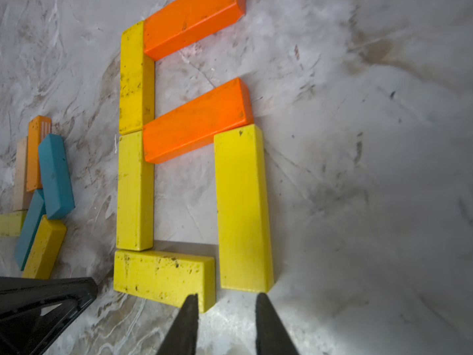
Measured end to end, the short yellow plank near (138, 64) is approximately 3.5 in.
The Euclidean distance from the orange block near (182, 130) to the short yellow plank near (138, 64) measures 3.1 in.
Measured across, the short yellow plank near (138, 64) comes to 1.2 in.
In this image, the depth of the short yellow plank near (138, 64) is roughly 7.4 in.
